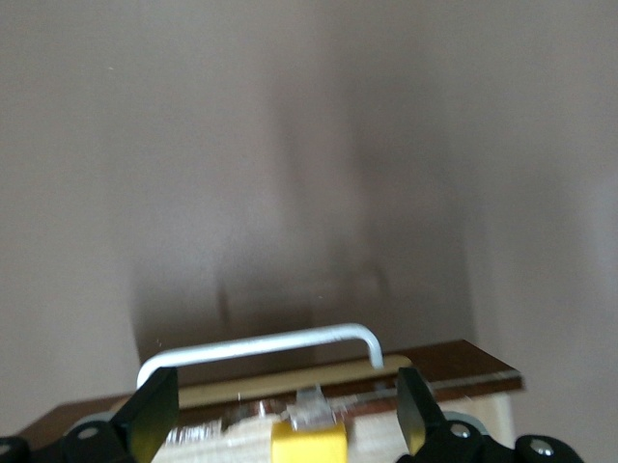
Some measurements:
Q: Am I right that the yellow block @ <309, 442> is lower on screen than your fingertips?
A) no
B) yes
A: B
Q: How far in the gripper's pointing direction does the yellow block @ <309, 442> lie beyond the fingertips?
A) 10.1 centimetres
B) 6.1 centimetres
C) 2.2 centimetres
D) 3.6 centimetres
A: A
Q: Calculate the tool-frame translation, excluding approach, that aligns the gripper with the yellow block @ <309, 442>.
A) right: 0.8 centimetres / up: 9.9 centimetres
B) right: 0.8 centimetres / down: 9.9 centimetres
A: B
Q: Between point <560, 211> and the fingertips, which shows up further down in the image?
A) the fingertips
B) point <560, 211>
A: A
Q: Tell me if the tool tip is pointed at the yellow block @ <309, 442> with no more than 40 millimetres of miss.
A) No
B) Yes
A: A
